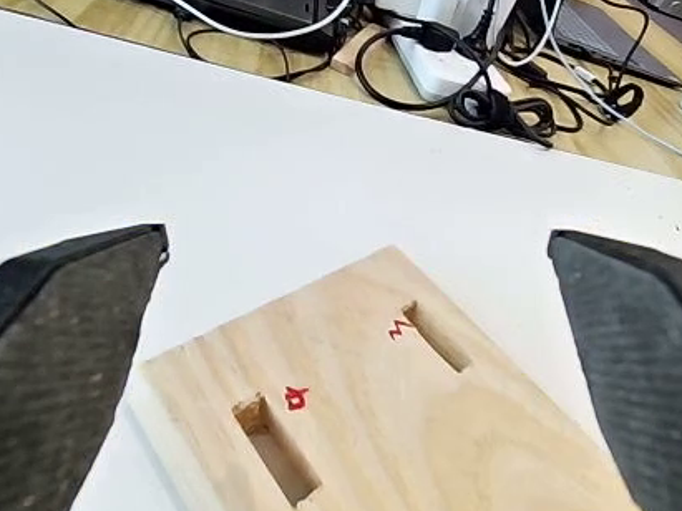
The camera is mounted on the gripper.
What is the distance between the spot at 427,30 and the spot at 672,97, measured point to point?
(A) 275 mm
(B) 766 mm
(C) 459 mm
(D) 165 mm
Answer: (C) 459 mm
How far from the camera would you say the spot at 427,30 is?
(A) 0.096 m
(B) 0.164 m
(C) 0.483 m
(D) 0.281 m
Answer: (C) 0.483 m
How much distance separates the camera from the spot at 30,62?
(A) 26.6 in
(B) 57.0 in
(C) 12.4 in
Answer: (C) 12.4 in
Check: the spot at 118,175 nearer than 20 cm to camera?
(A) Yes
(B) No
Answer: (B) No
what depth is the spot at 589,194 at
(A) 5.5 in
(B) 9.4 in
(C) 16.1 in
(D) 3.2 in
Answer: (C) 16.1 in
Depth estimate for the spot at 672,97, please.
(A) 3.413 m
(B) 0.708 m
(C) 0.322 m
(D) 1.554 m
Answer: (B) 0.708 m
